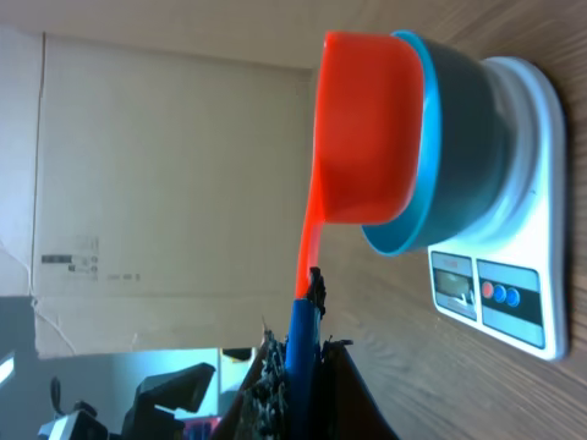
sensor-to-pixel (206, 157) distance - 104.6 centimetres
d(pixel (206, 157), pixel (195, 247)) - 24.0 centimetres
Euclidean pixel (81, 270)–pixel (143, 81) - 49.8 centimetres
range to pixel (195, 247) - 107.0 centimetres
